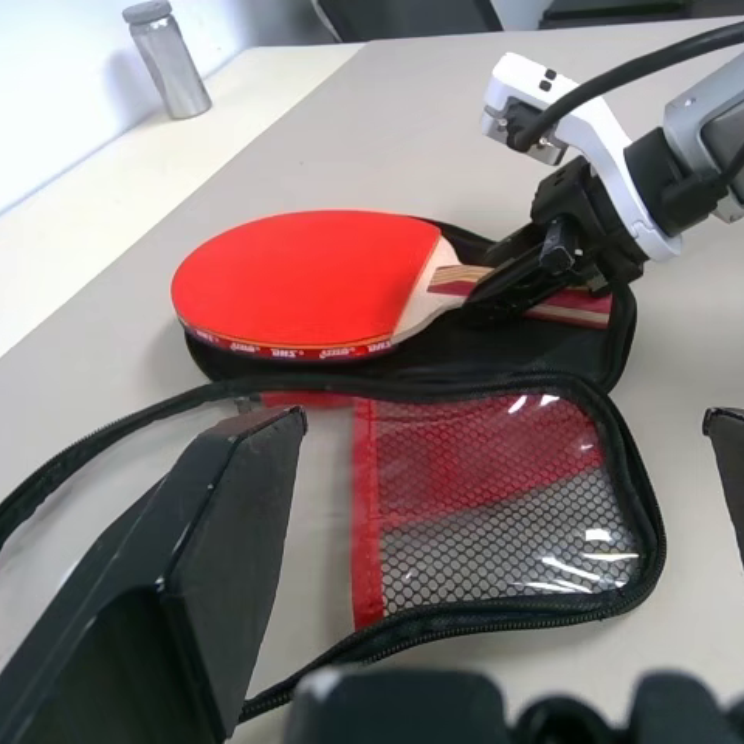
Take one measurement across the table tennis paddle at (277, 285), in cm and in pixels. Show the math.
Real size ≈ 17.5 cm
Opposite edges: (172, 285), (473, 285)
Apparent size = 473 − 172 = 301 px
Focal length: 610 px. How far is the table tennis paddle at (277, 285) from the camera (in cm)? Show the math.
Depth = focal length × real size ÷ apparent size = 610 × 17.5 ÷ 301 = 35.5 cm
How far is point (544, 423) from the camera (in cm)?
27.8
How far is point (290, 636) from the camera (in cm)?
22.8
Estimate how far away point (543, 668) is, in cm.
20.9
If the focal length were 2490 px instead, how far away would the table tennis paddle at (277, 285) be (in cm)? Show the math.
Depth = focal length × real size ÷ apparent size = 2490 × 17.5 ÷ 301 = 144.8 cm
